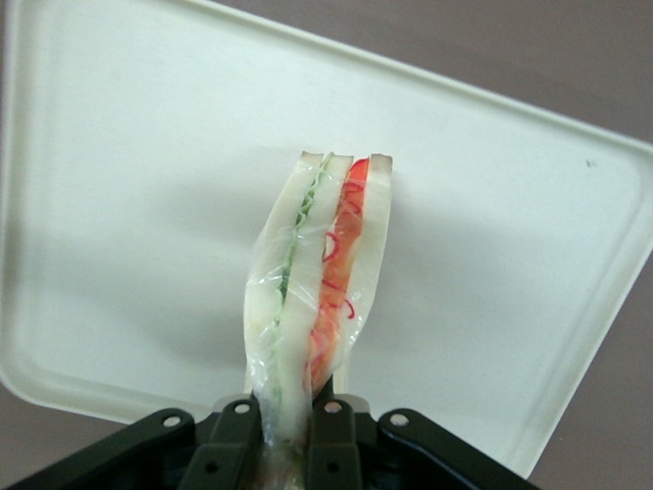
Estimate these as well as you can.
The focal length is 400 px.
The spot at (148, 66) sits 22 centimeters from the camera.
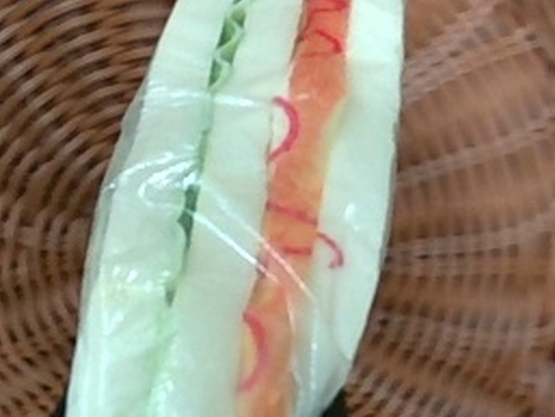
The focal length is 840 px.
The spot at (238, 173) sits 14 centimeters from the camera.
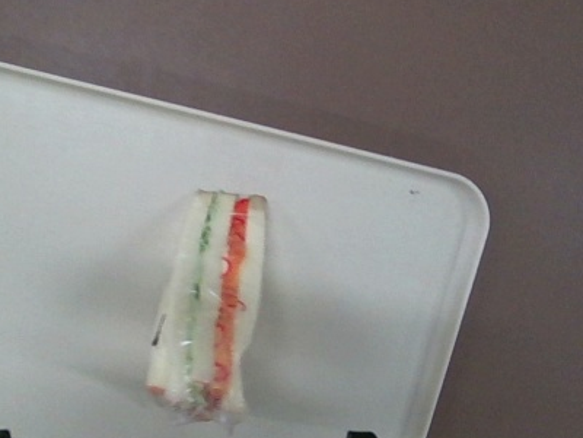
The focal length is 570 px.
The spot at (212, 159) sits 37 centimeters from the camera.
